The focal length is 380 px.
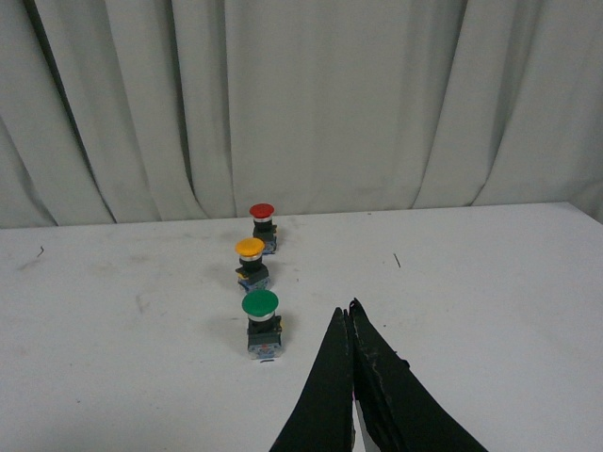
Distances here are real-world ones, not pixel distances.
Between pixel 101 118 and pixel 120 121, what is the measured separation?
0.03 metres

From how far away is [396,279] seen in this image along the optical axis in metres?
0.54

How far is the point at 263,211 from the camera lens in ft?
1.88

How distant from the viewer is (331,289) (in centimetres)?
52.6

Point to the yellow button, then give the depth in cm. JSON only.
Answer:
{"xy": [251, 263], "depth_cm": 48.7}

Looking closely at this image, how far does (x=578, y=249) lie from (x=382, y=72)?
42.2 centimetres

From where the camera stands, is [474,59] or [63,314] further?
[474,59]

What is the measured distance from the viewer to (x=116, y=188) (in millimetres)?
651

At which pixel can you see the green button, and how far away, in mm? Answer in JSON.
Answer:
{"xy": [261, 325], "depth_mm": 394}

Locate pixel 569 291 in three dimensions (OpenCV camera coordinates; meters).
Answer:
(0.369, 0.084, 0.512)

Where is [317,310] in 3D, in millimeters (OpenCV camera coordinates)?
(21, 104, 490)

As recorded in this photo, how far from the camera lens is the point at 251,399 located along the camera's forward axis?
0.38m

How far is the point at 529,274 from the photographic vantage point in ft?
1.79

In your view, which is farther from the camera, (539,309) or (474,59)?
(474,59)

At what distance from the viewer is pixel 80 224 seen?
2.295 feet

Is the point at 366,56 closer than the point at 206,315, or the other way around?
the point at 206,315

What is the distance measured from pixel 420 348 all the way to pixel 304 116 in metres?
0.37

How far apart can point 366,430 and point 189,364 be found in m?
0.39

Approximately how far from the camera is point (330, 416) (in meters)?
0.06
